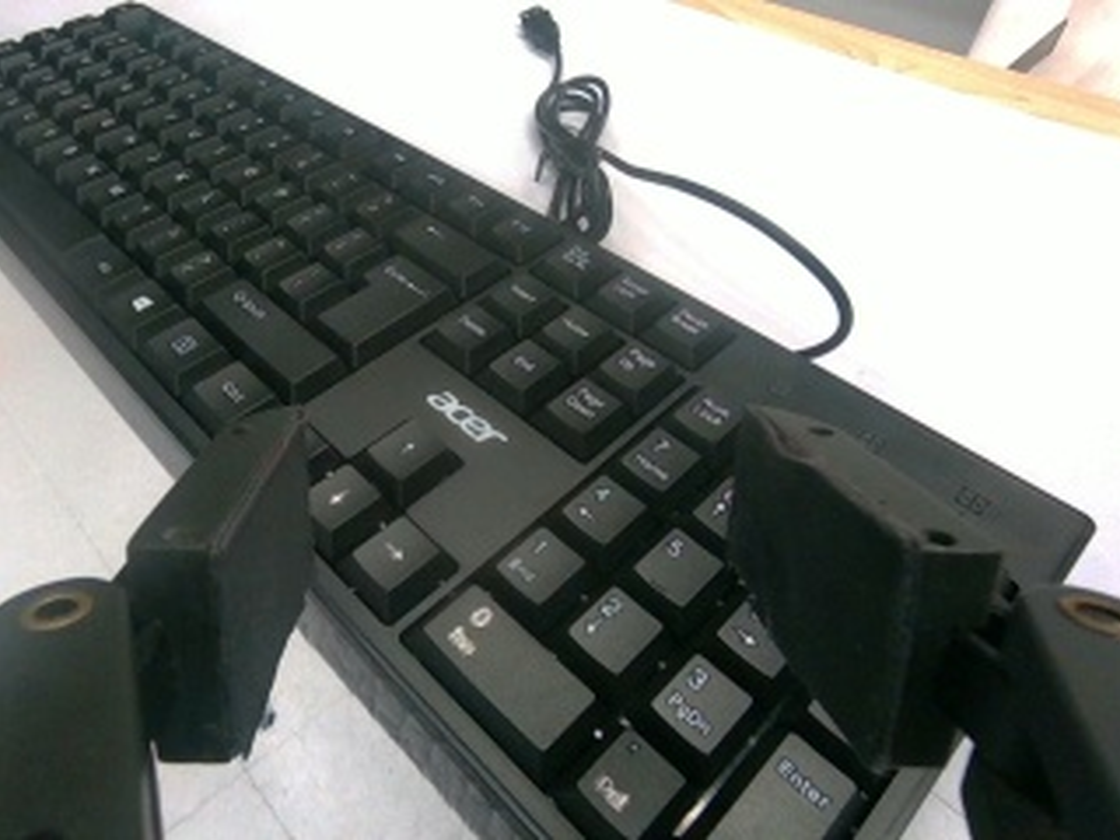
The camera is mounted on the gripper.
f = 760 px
**Estimate the distance that separates the keyboard at 281,264 and the logo at 474,425. Report lengths in centimetres. Tell me briefly.**
They're about 8.0 centimetres apart.

**Edge to edge, how wide is the key at 495,666, in centimetres? Tell me briefly.**
About 1.7 centimetres across.

**Longest visible extent of the key at 495,666, in centimetres? Tell me briefly.**
3.4 centimetres or so.

**What distance separates the keyboard from the camera, in centimetres? Tell me briefly.**
21.8 centimetres.

